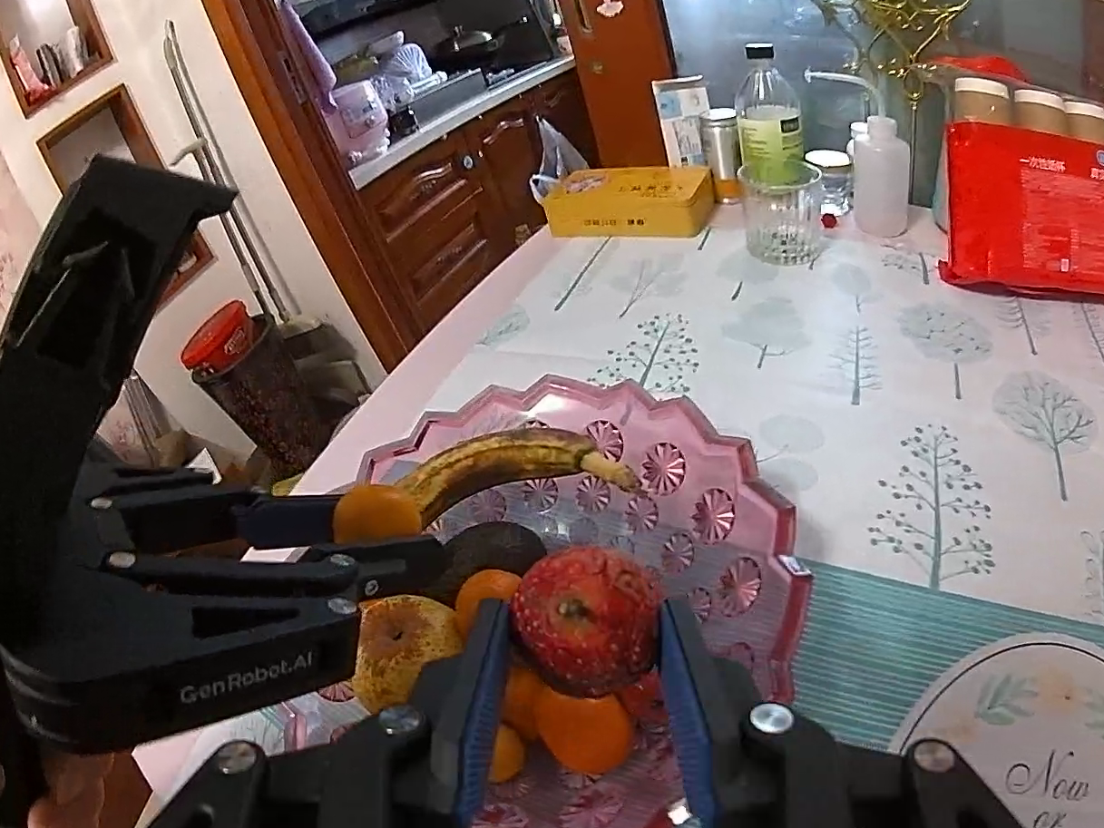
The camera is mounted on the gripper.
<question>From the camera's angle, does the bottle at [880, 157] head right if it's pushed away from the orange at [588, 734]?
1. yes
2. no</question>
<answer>1. yes</answer>
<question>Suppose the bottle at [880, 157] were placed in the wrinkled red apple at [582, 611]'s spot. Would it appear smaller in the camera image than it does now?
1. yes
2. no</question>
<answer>2. no</answer>
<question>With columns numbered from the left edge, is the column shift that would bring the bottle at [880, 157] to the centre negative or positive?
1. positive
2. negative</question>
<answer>2. negative</answer>
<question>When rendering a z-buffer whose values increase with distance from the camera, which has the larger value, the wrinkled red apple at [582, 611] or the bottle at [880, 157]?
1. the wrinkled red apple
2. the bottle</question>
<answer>2. the bottle</answer>
